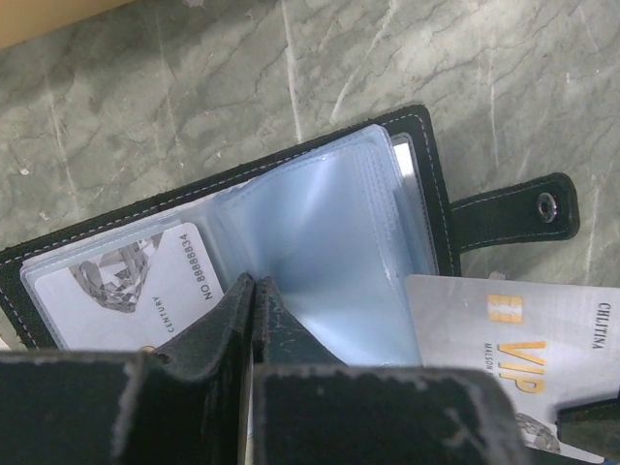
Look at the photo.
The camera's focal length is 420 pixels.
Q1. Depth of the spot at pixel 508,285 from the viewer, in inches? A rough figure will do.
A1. The depth is 5in.

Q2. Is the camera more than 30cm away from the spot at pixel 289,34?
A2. No.

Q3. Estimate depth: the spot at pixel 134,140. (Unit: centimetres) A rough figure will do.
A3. The spot at pixel 134,140 sits about 13cm away.

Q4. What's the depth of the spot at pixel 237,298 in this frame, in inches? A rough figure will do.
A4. About 5in.

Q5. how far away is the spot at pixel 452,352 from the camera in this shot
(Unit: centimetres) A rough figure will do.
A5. The camera is 14cm from the spot at pixel 452,352.

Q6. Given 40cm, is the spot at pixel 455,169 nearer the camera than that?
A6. Yes.

